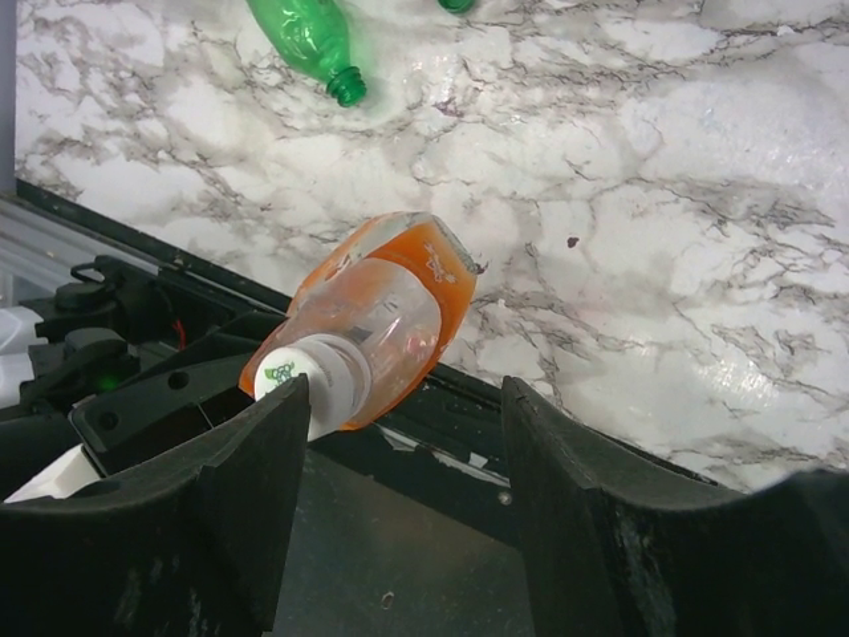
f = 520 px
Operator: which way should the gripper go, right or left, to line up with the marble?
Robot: Right.
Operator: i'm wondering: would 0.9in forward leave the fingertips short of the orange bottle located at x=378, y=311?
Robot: Yep.
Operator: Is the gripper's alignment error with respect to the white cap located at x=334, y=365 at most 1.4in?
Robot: Yep.
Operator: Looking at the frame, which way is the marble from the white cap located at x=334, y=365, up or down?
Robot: Up.
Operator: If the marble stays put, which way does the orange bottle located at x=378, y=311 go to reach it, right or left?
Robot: Right.
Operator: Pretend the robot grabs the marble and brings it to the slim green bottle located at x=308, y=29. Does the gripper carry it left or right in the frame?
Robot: Left.
